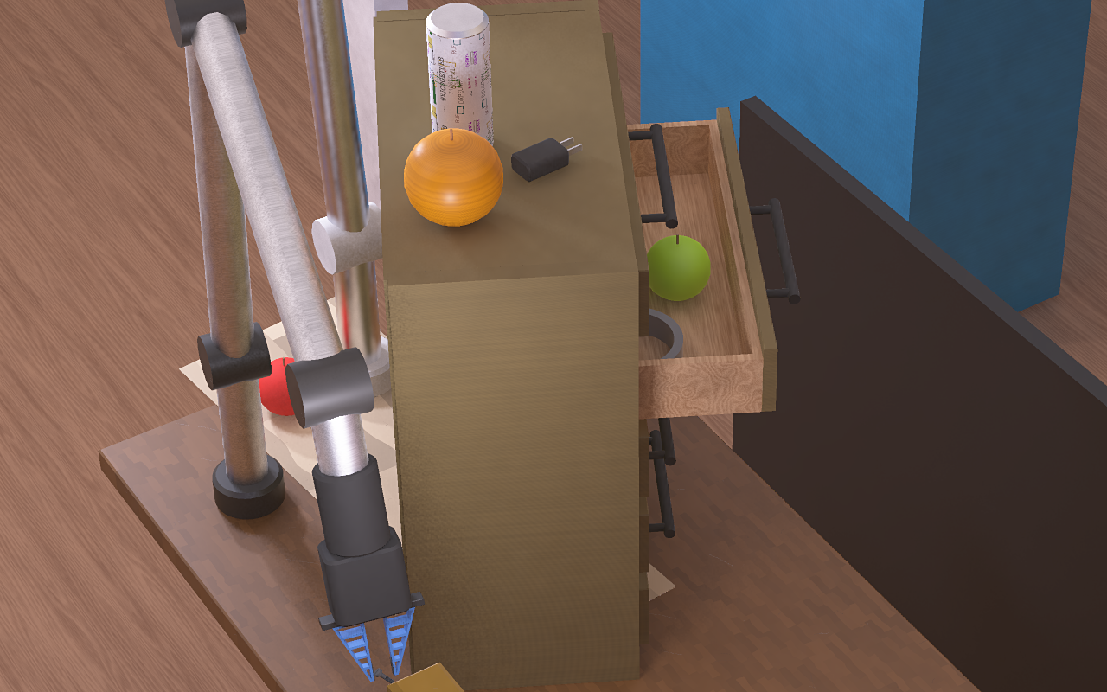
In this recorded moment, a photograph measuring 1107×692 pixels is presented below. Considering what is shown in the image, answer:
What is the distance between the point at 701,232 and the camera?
280.2 centimetres

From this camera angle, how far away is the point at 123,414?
4.11 metres

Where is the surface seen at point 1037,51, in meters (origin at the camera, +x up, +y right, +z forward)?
(0.390, 0.641, 3.953)

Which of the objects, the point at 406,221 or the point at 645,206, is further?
the point at 645,206

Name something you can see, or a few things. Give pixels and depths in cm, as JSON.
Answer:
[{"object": "plug", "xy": [543, 158], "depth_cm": 255.8}]

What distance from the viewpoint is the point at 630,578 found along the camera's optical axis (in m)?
2.68

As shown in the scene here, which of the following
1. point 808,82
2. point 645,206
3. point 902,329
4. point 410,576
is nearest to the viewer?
point 410,576

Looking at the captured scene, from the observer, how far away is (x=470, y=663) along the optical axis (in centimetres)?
273.2

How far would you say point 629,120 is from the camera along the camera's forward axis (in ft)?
15.20

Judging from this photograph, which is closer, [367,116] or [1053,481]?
[1053,481]

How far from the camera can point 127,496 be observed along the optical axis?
9.827ft

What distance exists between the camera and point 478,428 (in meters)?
2.56

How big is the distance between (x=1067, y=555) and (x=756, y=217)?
56.1 centimetres

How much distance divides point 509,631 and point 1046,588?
2.165 feet

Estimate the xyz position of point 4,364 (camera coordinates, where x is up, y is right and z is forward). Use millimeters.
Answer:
(-26, -772, 4198)

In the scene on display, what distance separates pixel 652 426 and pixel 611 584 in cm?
38.6

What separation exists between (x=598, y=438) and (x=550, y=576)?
0.17 meters

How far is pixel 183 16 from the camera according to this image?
2.53 metres
